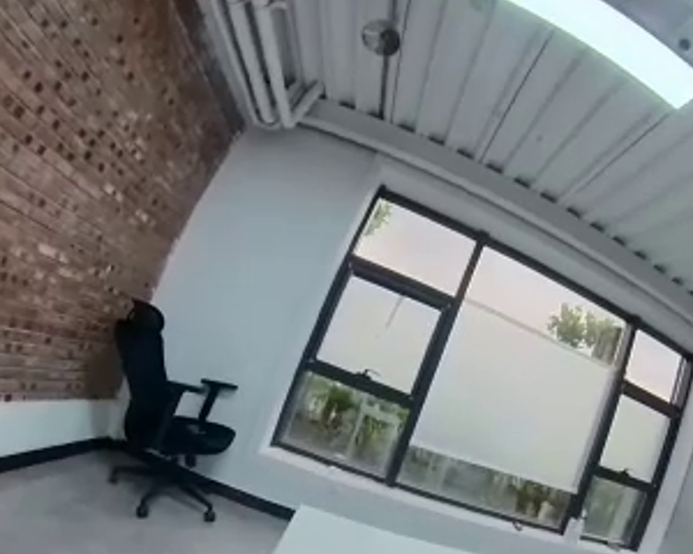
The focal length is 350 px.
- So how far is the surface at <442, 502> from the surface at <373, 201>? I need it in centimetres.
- about 245.6 centimetres
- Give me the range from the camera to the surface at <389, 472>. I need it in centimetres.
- about 228.4 centimetres
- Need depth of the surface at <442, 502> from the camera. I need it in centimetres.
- about 217.8 centimetres
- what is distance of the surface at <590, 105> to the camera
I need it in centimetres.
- about 165.6 centimetres
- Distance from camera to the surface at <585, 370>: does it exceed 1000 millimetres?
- yes
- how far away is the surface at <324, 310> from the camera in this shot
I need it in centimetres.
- about 270.8 centimetres
